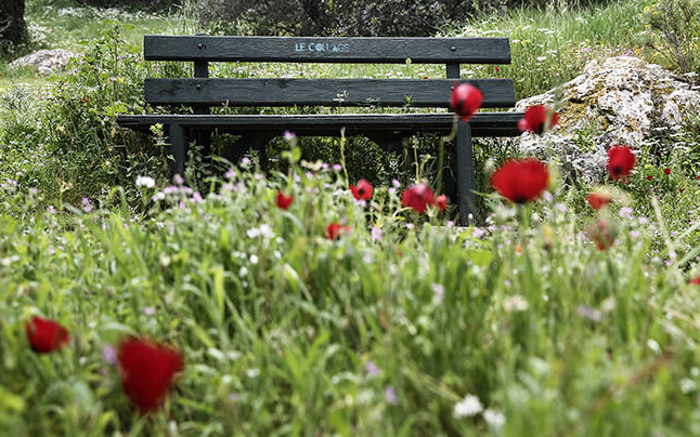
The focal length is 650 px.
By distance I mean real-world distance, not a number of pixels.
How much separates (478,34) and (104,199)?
197 inches

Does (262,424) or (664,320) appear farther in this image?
(664,320)

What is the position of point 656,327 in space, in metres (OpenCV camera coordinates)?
(0.67, 0.24, 1.42)

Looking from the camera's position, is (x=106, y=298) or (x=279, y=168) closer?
(x=106, y=298)

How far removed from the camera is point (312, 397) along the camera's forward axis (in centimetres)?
127

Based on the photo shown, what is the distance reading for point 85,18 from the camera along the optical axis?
2034 centimetres

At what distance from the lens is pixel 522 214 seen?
1439 millimetres

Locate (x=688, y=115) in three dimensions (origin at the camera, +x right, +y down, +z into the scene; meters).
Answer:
(2.64, -0.81, 5.09)

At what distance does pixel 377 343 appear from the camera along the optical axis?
1.43 metres

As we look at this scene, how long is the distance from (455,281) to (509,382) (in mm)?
431

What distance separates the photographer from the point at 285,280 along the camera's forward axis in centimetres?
152

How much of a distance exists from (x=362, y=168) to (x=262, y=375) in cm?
345

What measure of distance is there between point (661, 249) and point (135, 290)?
9.48 ft

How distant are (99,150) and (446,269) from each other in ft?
11.3

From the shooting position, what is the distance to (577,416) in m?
0.98

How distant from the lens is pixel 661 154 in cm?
490

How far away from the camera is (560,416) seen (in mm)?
1061

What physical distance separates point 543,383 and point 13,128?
499 centimetres

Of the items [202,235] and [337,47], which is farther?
[337,47]

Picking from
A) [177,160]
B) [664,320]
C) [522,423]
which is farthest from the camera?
[177,160]

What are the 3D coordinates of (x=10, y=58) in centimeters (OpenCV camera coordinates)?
(-640, -301, 1228)

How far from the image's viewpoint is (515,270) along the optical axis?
1.75m

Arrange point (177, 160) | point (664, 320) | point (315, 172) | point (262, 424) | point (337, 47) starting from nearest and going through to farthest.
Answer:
point (262, 424) < point (664, 320) < point (315, 172) < point (177, 160) < point (337, 47)
